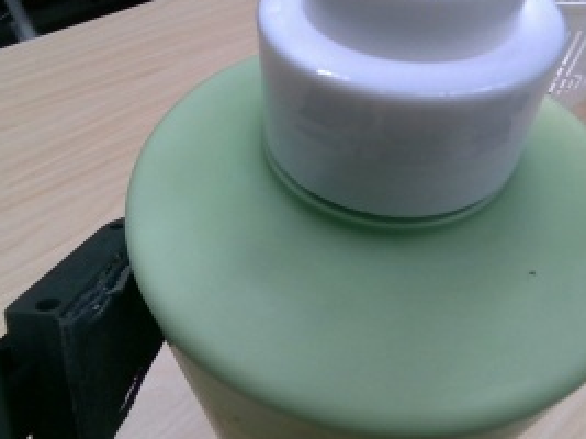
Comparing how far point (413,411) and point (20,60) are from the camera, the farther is point (20,60).
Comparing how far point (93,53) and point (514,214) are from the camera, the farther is point (93,53).
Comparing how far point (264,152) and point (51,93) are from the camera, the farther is point (51,93).
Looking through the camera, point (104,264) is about 2.9 in away.
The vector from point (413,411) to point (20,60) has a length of 18.8 in.
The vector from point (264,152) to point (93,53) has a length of 16.6 in.
